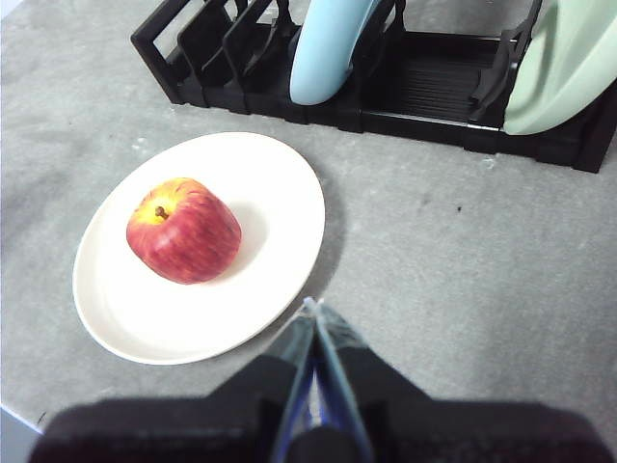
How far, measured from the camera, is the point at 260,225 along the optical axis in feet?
1.133

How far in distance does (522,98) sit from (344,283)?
194 millimetres

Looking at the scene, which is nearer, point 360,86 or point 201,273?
point 201,273

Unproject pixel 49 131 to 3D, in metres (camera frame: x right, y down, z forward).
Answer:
(-0.299, -0.111, 0.489)

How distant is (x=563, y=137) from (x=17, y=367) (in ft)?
1.411

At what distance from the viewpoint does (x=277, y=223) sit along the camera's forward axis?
0.339 m

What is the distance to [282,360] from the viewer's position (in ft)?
0.306

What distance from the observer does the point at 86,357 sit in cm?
32.1

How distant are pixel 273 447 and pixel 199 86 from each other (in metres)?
0.413

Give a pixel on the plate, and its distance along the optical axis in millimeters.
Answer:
[261,184], 361 millimeters

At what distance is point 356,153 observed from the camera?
14.39 inches

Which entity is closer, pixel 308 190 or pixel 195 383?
pixel 195 383

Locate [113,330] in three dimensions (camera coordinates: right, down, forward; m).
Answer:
(-0.141, 0.070, 0.304)

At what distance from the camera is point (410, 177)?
339 millimetres

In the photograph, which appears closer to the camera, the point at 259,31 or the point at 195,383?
the point at 195,383

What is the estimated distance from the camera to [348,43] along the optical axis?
288mm

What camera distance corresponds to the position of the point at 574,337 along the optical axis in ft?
0.822

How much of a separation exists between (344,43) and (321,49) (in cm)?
2.0
